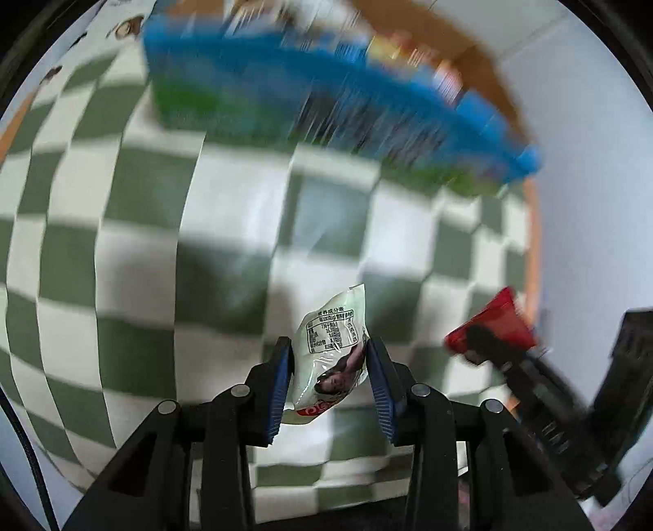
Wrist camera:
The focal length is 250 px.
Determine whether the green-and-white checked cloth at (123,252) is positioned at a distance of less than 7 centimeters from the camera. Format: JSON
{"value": false}
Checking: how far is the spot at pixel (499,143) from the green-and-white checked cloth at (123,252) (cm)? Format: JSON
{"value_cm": 30.8}
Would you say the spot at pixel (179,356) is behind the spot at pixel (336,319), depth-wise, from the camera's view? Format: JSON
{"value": true}
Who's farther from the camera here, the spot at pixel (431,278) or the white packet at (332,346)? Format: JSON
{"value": "spot at pixel (431,278)"}
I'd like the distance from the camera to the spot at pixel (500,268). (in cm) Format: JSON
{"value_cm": 29.4}
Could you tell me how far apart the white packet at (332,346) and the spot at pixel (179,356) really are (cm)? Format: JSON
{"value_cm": 14.5}
